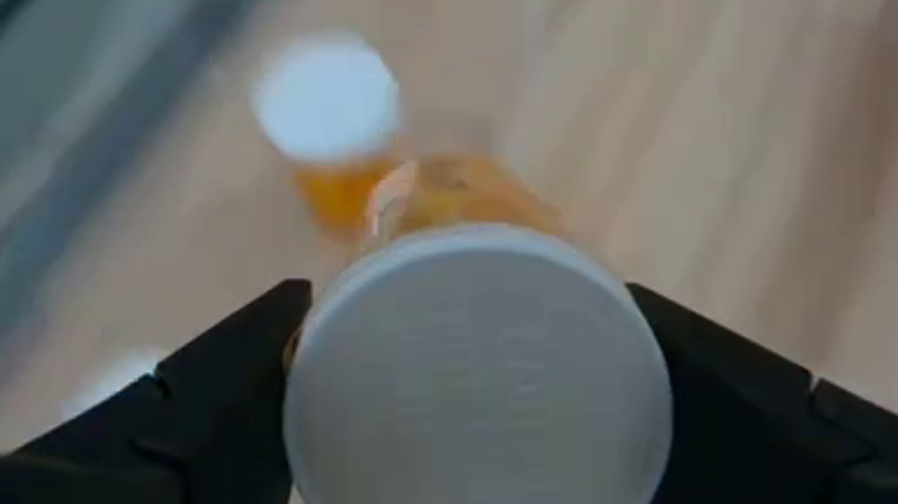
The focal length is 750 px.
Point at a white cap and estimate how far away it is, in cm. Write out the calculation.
Pixel: (328, 95)
Edges: (254, 97), (399, 97)
Size in pixels = 399 − 254 = 145 px
True size ≈ 4.5 cm
Distance = focal length × true size / size in pixels = 750 × 4.5 / 145 = 23.3 cm
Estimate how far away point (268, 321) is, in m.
0.091
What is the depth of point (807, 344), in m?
0.260
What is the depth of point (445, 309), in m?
0.078
